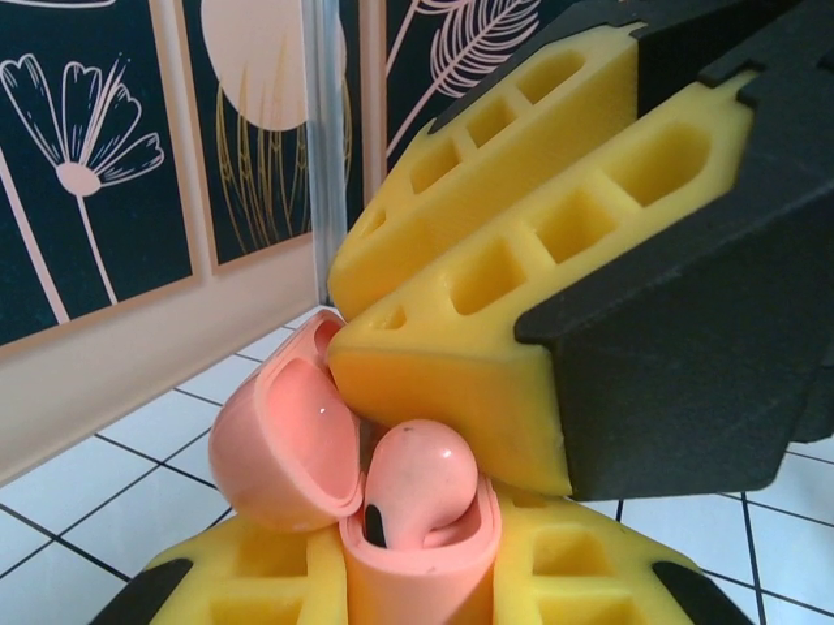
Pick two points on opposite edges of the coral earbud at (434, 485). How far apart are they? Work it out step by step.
True size ≈ 1.5 cm
Endpoints: (366, 485), (477, 485)
Apparent size = 477 - 366 = 111 px
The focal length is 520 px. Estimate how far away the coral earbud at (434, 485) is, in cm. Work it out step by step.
Depth = focal length × true size / apparent size = 520 × 1.5 / 111 = 7.0 cm
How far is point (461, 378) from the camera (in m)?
0.06
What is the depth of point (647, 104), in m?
0.08
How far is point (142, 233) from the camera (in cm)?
57.2
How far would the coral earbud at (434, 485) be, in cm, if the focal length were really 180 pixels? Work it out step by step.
Depth = focal length × true size / apparent size = 180 × 1.5 / 111 = 2.4 cm
